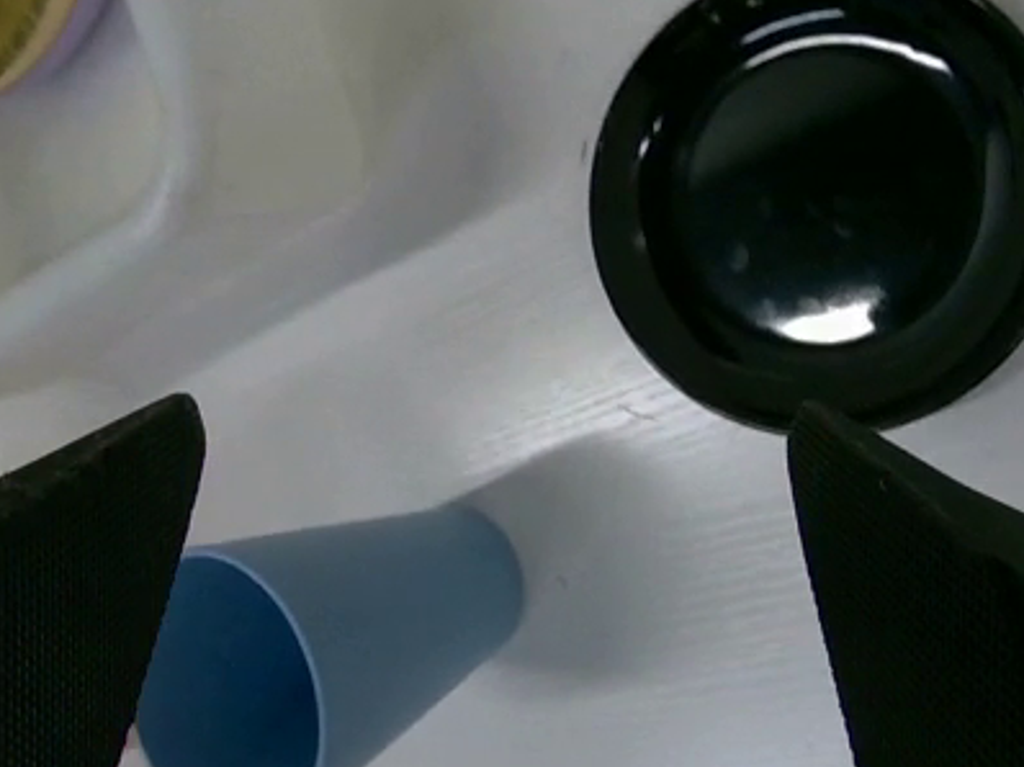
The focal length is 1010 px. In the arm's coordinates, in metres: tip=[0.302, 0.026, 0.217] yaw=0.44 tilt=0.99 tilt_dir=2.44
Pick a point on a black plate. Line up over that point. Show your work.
Black plate: at (832, 181)
Where the gripper would land: (855, 346)
Offset right in the image ≈ -0.008 m
Offset up in the image ≈ 0.051 m
Image right, in the arm's axes = (cos(yaw), sin(yaw)) = (cos(0.44), sin(0.44)) = (0.905, 0.426)
Image up, in the arm's axes = (-sin(yaw), cos(yaw)) = (-0.426, 0.905)
Move = offset right * image right + offset up * image up = -0.008 * (0.905, 0.426) + 0.051 * (-0.426, 0.905) = (-0.029, 0.043) m
New position = tip + move = (0.302, 0.026) + (-0.029, 0.043) = (0.273, 0.069) m
Length of the move = sqrt((-0.029)^2 + 0.043^2) = 0.052 m
Lined up to begin with (within 0.02 m)? 0.052 >= 0.02, so no
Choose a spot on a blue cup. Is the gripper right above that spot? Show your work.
Blue cup: at (312, 642)
Where the gripper would land: (855, 346)
Offset right in the image ≈ -0.115 m
Offset up in the image ≈ -0.081 m
Image right, in the arm's axes = (cos(yaw), sin(yaw)) = (cos(0.44), sin(0.44)) = (0.905, 0.426)
Image up, in the arm's axes = (-sin(yaw), cos(yaw)) = (-0.426, 0.905)
Move = offset right * image right + offset up * image up = -0.115 * (0.905, 0.426) + (-0.081) * (-0.426, 0.905) = (-0.070, -0.122) m
New position = tip + move = (0.302, 0.026) + (-0.070, -0.122) = (0.232, -0.096) m
Length of the move = sqrt((-0.070)^2 + (-0.122)^2) = 0.141 m
Lined up (within 0.02 m)? 0.141 >= 0.02, so no
